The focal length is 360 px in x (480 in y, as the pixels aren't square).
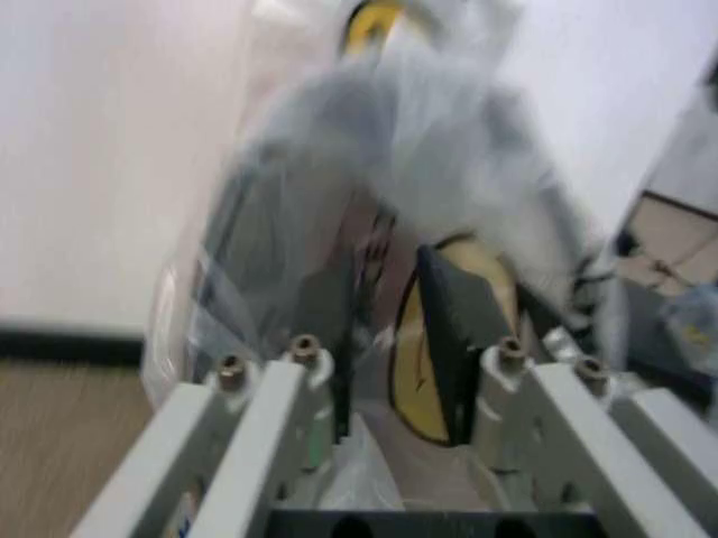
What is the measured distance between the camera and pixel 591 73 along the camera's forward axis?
499 mm

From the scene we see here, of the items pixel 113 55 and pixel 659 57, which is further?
pixel 659 57

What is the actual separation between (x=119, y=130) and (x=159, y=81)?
0.063 metres

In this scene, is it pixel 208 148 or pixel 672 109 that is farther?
pixel 672 109

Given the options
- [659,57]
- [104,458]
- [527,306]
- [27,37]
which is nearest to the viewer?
[527,306]

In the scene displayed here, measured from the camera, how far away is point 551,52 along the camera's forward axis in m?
0.471

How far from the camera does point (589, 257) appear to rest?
0.731ft

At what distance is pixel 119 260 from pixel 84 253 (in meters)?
0.038

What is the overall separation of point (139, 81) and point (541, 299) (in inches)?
16.26

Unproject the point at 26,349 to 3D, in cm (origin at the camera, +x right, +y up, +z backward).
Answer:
(-43.1, -7.5, -47.1)

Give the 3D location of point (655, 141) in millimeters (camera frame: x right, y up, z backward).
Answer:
(481, 157, -579)

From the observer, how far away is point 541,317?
0.806 ft

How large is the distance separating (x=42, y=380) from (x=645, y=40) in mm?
873

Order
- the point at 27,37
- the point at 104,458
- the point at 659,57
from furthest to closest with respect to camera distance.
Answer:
1. the point at 659,57
2. the point at 104,458
3. the point at 27,37

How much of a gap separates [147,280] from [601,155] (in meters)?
0.681

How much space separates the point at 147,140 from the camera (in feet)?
1.334

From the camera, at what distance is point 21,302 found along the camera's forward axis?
45.3 centimetres

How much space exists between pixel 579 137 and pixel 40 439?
769 millimetres

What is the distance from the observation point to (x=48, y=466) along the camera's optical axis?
0.403 metres

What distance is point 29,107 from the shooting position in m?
0.369

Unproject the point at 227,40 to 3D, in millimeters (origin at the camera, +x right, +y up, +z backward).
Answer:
(-137, 184, -383)

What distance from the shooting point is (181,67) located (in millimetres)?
384
